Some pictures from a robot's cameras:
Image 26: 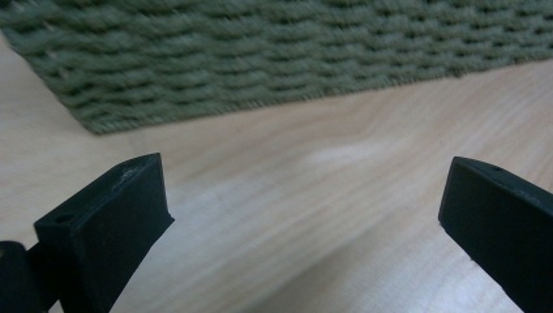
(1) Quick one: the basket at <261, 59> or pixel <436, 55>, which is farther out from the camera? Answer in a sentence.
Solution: Pixel <436, 55>, it's more distant.
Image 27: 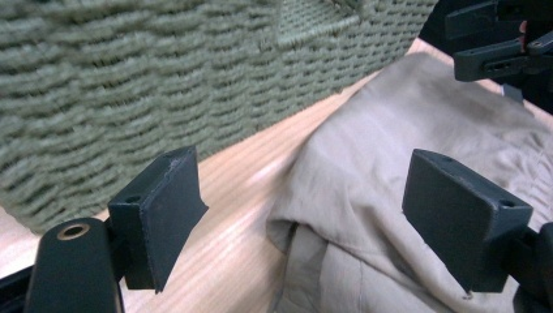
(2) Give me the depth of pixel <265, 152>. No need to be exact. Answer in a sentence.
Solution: The depth is 21 cm.
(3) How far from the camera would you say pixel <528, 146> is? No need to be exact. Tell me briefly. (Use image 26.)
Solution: Estimated at 18 cm.
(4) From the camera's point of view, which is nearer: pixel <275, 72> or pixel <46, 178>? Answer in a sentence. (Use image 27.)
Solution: Pixel <46, 178> is closer to the camera.
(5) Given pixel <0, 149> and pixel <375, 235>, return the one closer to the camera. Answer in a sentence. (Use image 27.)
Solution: Pixel <0, 149> is nearer.
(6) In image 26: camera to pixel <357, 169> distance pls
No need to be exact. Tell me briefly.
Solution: About 16 cm from the camera.
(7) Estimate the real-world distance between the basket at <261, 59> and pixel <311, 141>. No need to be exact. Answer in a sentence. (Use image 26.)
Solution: My estimate is 6 cm.
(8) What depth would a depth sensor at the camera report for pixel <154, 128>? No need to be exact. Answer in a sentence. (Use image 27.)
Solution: Its depth is about 15 cm.
